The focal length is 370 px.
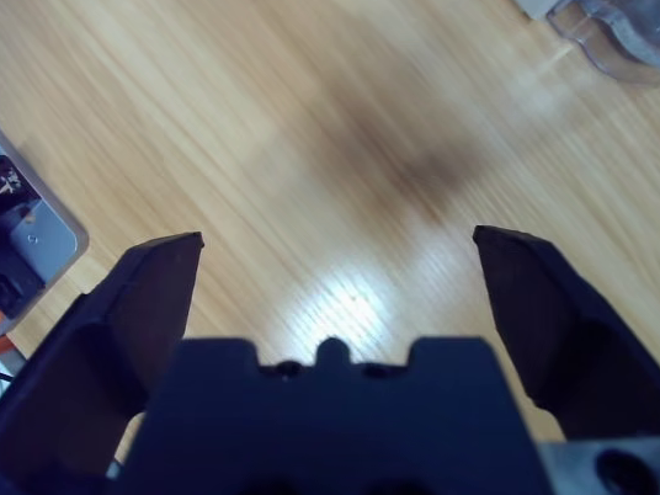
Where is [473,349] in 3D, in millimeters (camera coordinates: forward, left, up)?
(54, -21, -15)

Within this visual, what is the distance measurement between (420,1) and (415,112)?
0.053 metres

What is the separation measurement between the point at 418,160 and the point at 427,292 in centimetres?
7.5

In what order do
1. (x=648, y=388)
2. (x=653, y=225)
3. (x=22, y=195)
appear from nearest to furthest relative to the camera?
(x=648, y=388)
(x=653, y=225)
(x=22, y=195)

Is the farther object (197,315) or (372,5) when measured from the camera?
(197,315)

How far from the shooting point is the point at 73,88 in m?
0.220

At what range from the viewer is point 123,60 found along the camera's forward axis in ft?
0.697

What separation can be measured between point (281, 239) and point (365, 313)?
67 millimetres

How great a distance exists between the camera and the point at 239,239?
8.73 inches

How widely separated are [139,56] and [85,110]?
1.89 inches

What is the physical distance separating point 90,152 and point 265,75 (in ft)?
0.392

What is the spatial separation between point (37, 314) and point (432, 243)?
0.270 meters

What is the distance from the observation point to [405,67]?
19.1 centimetres

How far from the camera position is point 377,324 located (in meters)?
0.219

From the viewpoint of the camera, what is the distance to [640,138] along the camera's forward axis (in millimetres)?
181

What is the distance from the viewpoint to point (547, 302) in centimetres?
8.4

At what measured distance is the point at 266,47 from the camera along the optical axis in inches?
7.86

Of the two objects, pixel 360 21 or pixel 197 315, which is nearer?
pixel 360 21

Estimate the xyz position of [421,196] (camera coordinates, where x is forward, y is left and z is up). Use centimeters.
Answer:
(20.2, -5.1, 2.8)

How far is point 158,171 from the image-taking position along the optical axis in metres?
0.221

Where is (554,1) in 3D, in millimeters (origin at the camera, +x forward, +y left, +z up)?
(157, -97, 106)

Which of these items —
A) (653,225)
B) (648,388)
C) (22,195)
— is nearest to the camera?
(648,388)
